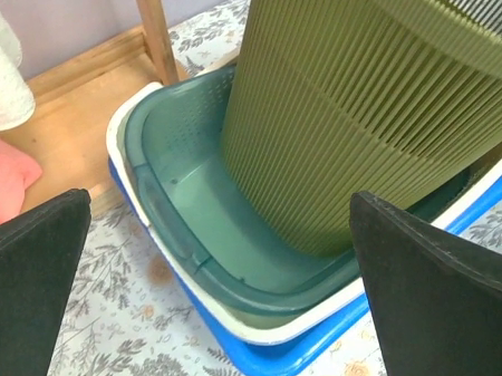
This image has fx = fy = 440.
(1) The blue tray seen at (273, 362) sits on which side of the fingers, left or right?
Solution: right
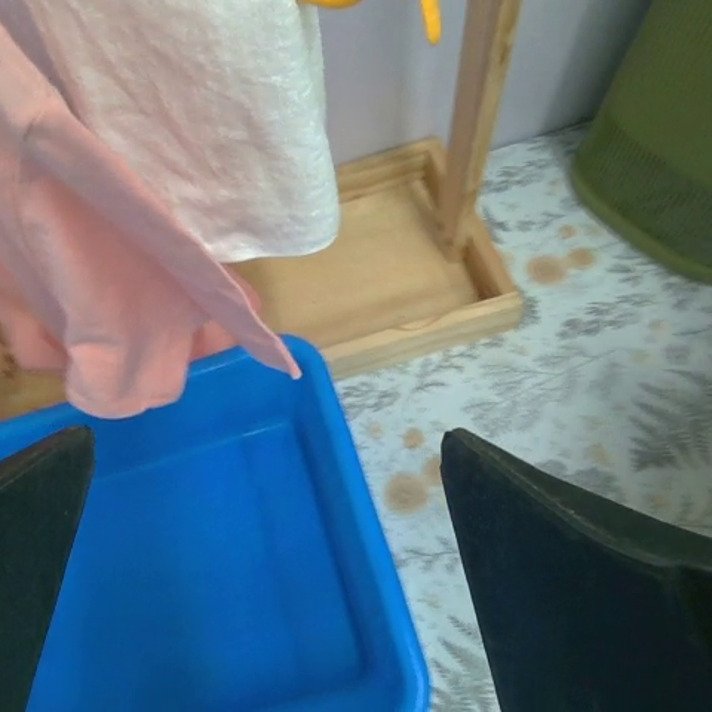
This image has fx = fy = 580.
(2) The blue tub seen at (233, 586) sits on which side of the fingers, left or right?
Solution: left
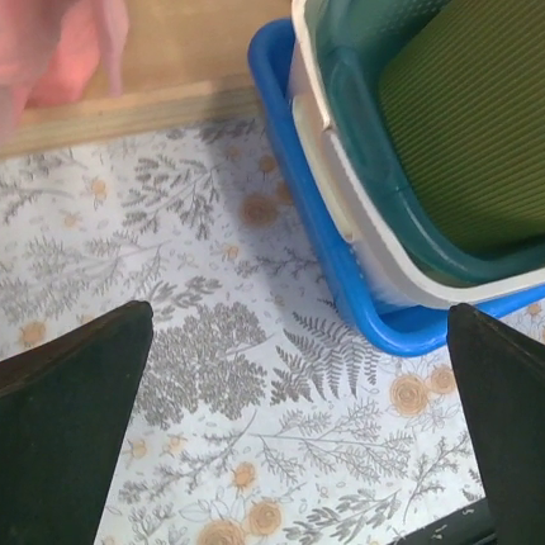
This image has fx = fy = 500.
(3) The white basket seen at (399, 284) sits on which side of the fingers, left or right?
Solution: right
